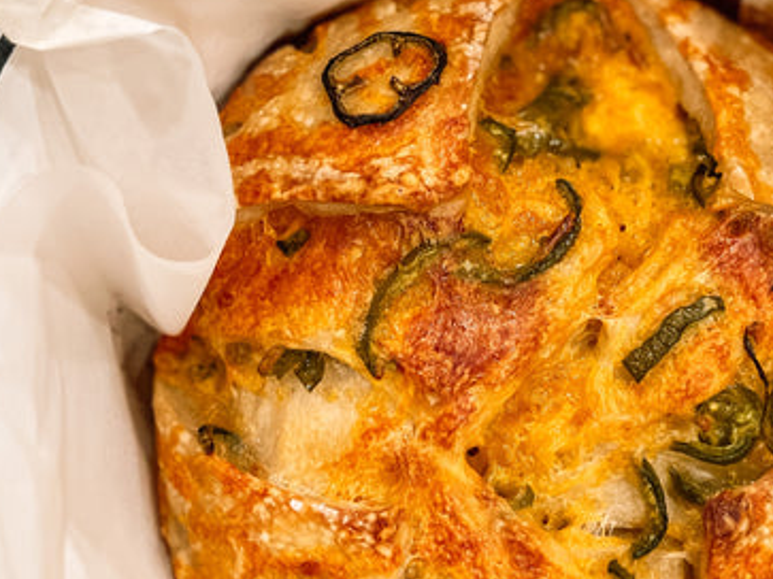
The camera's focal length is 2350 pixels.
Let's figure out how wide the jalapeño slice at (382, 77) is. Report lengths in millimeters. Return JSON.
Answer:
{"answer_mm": 20}
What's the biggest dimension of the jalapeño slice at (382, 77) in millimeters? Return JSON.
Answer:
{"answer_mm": 30}
